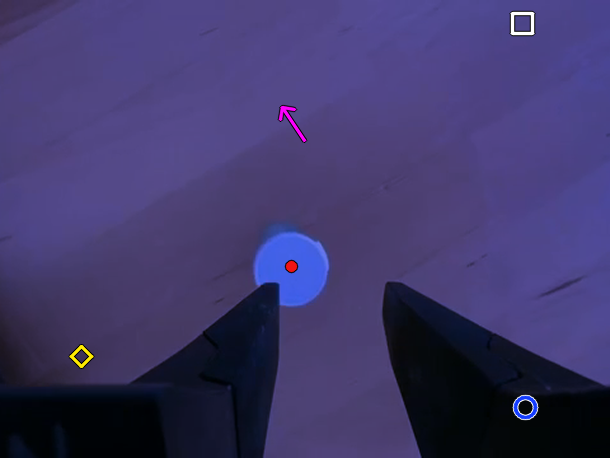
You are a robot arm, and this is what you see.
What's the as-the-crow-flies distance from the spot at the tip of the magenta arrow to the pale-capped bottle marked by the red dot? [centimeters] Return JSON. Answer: {"value_cm": 8.9}
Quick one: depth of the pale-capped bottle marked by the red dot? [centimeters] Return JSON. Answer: {"value_cm": 14.7}
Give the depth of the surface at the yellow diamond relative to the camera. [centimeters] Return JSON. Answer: {"value_cm": 20.5}
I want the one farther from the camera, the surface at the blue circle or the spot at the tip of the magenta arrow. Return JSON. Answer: {"value": "spot at the tip of the magenta arrow"}
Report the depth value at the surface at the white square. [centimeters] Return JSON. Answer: {"value_cm": 20.5}
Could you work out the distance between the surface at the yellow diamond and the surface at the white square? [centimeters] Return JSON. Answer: {"value_cm": 27.7}
